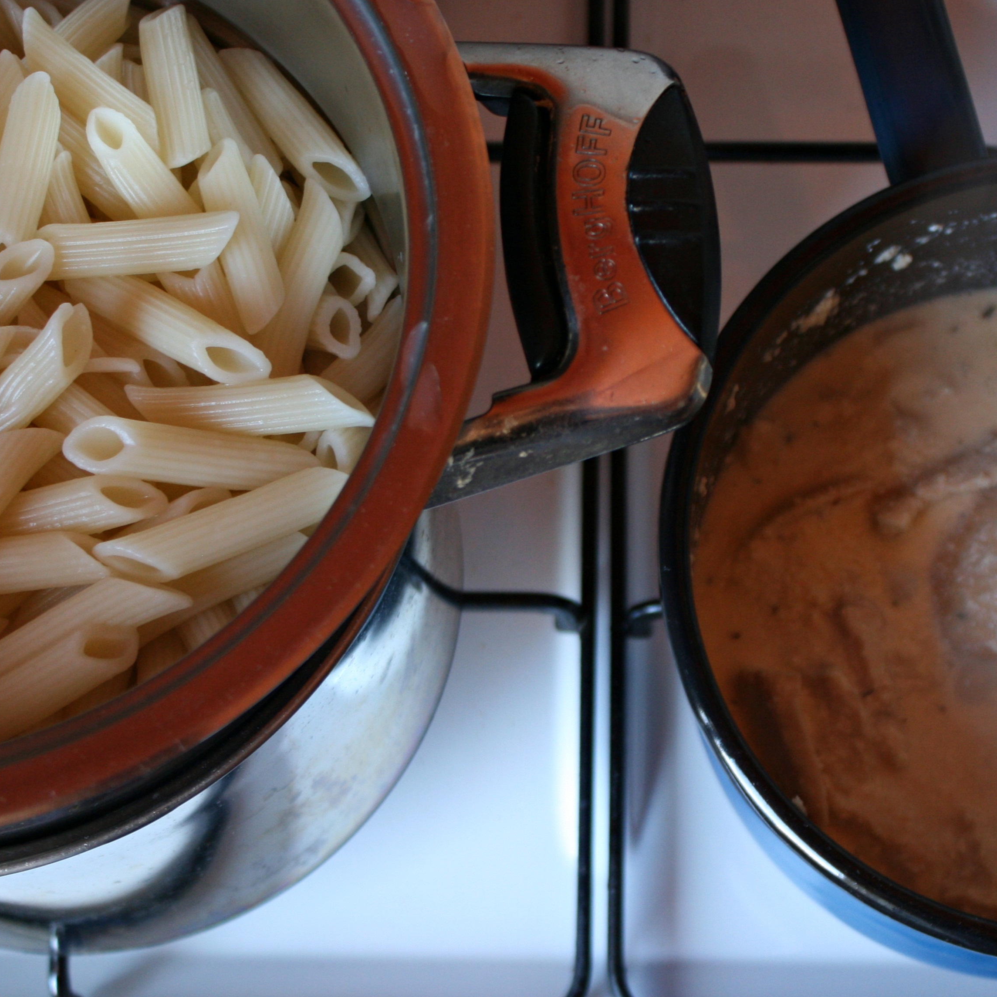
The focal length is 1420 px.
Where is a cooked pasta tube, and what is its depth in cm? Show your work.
Position in the image: (181, 454)
Edge pixels: (64, 442), (313, 466)
Size in the image = sqrt((313 - 64)**2 + (466 - 442)**2) = 250 px
Real size ~ 5.0 cm
Depth = focal length * real size / size in the image = 1420 * 5.0 / 250 = 28.4 cm
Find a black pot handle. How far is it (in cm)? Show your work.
Position in the image: (594, 258)
Edge pixels: (584, 457), (604, 52)
Size in the image = sqrt((604 - 584)**2 + (457 - 52)**2) = 405 px
Real size ~ 7.6 cm
Depth = focal length * real size / size in the image = 1420 * 7.6 / 405 = 26.6 cm
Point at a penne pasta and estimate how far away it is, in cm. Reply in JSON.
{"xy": [58, 629], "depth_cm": 27.0}
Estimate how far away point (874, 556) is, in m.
0.36
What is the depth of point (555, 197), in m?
0.27
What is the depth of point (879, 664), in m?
0.35
